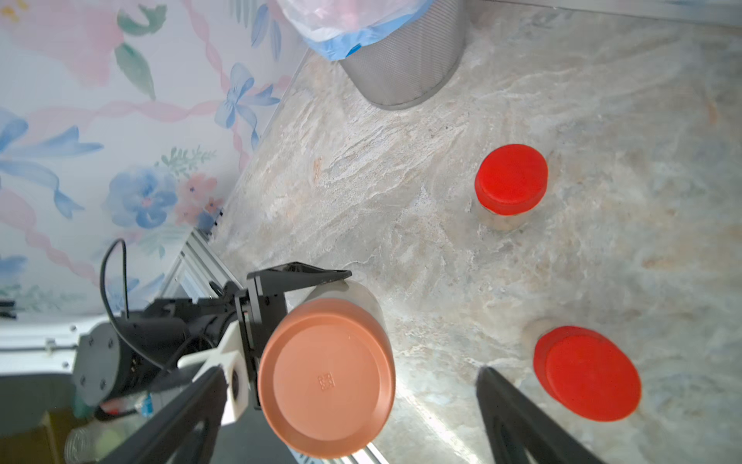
**Question:** Filling the blank in 'the brown lid located at <325, 376> is to the ___ of the jar located at <511, 181>', which word makes it true, right or left? Answer in JSON.
**Answer:** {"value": "left"}

**Question:** If the jar located at <511, 181> and the brown lid located at <325, 376> were lined up directly in front of the lens without changing how far each is from it, which would stay fully visible, the brown lid located at <325, 376> or the jar located at <511, 181>? Answer in JSON.
**Answer:** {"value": "the brown lid"}

**Question:** If you walked around to the far side and faced the camera, would the brown lid located at <325, 376> be on your left or right relative to the jar located at <511, 181>? Answer in JSON.
**Answer:** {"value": "right"}

**Question:** In a depth visualization where nearer surfaces are drawn brighter, which would appear darker, the brown lid located at <325, 376> or the jar located at <511, 181>? Answer in JSON.
**Answer:** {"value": "the jar"}

**Question:** Using the usual image convention with the origin at the top-left corner, which has a smaller row index: the brown lid located at <325, 376> or the jar located at <511, 181>? Answer in JSON.
**Answer:** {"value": "the jar"}

